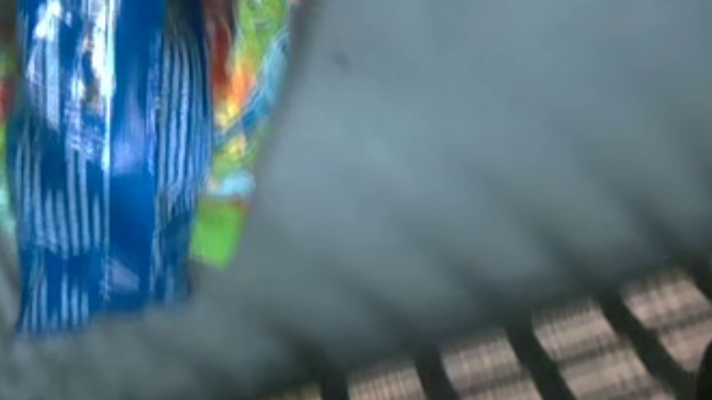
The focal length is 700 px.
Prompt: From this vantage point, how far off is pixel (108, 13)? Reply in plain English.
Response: I'd say 17.5 centimeters.

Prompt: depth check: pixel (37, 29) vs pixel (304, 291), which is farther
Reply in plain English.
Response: I think pixel (304, 291).

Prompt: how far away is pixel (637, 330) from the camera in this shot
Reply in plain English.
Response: Close to 26.0 centimeters.

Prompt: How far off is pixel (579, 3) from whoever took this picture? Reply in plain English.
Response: The camera is 25.0 centimeters from pixel (579, 3).

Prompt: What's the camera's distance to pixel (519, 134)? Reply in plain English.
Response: Somewhere near 26.2 centimeters.

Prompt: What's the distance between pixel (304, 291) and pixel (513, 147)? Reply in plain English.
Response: Straight line: 9.6 centimeters.

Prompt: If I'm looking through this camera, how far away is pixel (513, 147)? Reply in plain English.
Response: It's roughly 26.4 centimeters from the lens.

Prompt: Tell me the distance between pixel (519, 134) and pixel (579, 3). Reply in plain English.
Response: Around 5.2 centimeters, point to point.

